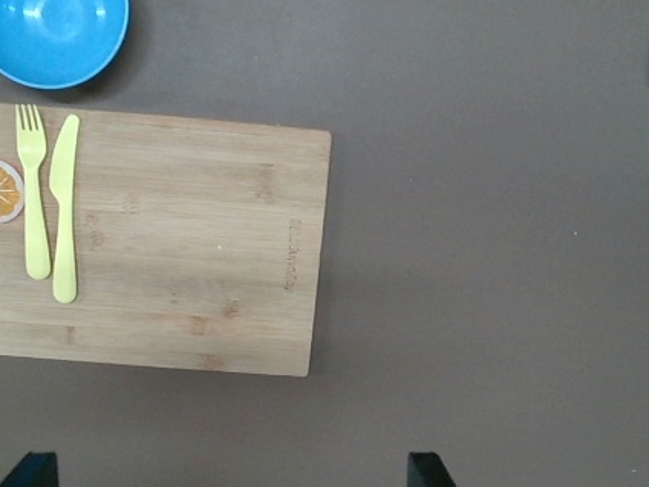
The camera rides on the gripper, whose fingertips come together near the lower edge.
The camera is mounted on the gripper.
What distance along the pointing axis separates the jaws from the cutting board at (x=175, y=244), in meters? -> 0.394 m
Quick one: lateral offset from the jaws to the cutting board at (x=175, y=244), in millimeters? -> Left 80 mm
